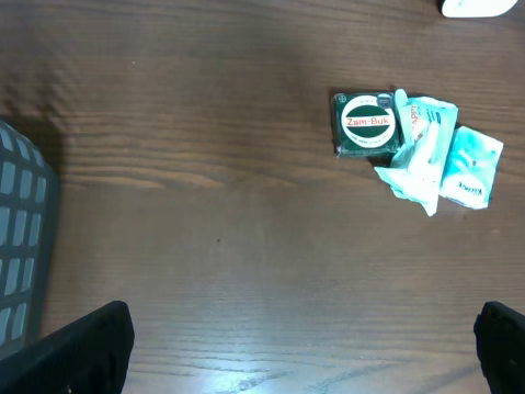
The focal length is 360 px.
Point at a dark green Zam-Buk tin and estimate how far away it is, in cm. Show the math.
Pixel: (367, 134)
Edges: (333, 125), (397, 125)
Size in the image = 397 - 333 = 64 px
Actual size ~ 6.5 cm
Depth = focal length * actual size / size in the image = 360 * 6.5 / 64 = 36.6 cm
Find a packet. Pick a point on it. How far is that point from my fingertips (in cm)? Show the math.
Where the fingertips would meet: pixel (297, 323), depth ~ 9.5 cm
Packet: pixel (477, 148), depth ~ 36.4 cm
Ahead = object depth - fingertip depth = 36.4 - 9.5 = 26.9 cm
Right of the fingertips ~ 18.2 cm
Down from the fingertips ~ -8.4 cm
Distance = sqrt(ahead**2 + right**2 + down**2) = sqrt(26.9**2 + 18.2**2 + (-8.4)**2) = 33.5 cm
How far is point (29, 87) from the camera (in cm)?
35.9
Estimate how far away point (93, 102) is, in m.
0.363
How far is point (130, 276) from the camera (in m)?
0.340
